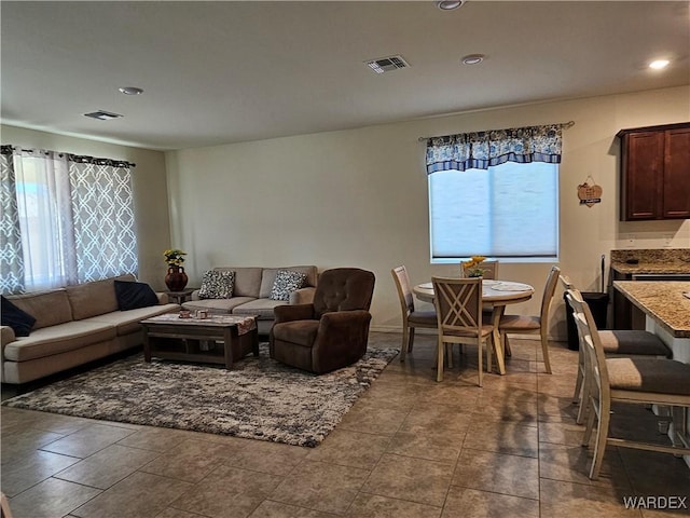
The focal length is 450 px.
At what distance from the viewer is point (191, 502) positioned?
2.28 meters

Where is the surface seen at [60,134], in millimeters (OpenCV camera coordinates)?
(-3368, -1476, 5324)

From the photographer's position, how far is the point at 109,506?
2.28 m

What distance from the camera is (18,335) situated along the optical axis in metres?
4.14

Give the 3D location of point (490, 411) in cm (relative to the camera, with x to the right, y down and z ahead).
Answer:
(103, 108, 319)

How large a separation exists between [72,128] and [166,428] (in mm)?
3776

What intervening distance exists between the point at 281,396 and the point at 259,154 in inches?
147

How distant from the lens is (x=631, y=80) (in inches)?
160

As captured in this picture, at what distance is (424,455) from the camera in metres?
2.64

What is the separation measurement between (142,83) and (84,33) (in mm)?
922

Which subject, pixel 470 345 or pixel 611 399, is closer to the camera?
pixel 611 399

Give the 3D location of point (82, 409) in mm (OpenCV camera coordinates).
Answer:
(-2057, 1179, 3520)

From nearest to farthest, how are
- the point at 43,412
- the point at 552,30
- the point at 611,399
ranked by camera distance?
the point at 611,399
the point at 552,30
the point at 43,412

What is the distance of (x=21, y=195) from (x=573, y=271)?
19.6 feet

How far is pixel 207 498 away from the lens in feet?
7.59

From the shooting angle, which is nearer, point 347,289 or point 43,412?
point 43,412

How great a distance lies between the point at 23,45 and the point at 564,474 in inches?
159

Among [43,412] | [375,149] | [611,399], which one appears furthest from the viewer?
[375,149]

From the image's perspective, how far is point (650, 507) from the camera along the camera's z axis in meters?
2.09

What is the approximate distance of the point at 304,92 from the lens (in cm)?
403

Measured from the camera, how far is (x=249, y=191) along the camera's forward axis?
20.9ft

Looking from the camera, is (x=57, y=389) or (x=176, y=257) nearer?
(x=57, y=389)

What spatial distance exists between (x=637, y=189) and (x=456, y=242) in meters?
1.89
